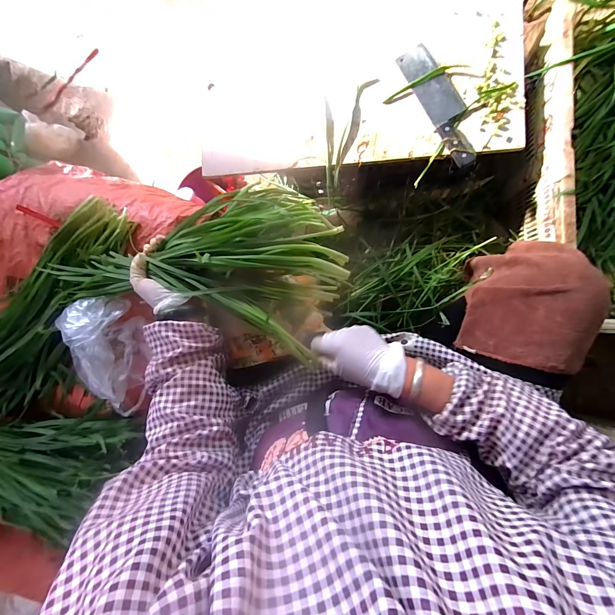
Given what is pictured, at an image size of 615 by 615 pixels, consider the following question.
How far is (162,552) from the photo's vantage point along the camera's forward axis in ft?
0.67

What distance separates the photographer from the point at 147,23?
1.09m

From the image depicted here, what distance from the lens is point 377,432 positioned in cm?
35.7

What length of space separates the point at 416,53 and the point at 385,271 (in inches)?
17.54

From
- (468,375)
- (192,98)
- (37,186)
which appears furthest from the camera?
(192,98)

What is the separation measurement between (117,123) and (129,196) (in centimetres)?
79.5

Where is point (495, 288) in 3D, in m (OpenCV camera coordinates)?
(0.296, -0.029, 0.461)

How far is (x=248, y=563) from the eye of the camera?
0.582 feet

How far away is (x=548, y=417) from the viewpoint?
0.32 m

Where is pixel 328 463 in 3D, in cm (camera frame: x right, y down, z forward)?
(1.9, 13.6, 25.5)

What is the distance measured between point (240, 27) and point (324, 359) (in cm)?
112.8

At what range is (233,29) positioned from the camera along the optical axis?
94.9cm

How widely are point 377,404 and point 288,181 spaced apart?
781 mm

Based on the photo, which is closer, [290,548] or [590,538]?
[290,548]

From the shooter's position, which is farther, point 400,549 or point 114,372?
point 114,372

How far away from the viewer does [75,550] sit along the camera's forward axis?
217 mm

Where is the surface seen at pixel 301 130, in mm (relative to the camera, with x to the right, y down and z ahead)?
(-14, -395, 655)

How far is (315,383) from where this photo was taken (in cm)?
46.5

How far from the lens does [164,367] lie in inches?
15.28

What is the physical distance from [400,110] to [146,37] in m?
1.11

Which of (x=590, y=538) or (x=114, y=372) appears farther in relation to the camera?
(x=114, y=372)

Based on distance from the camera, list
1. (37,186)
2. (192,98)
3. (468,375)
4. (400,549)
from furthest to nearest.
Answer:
(192,98) > (37,186) > (468,375) > (400,549)

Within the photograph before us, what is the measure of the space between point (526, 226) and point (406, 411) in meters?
0.53
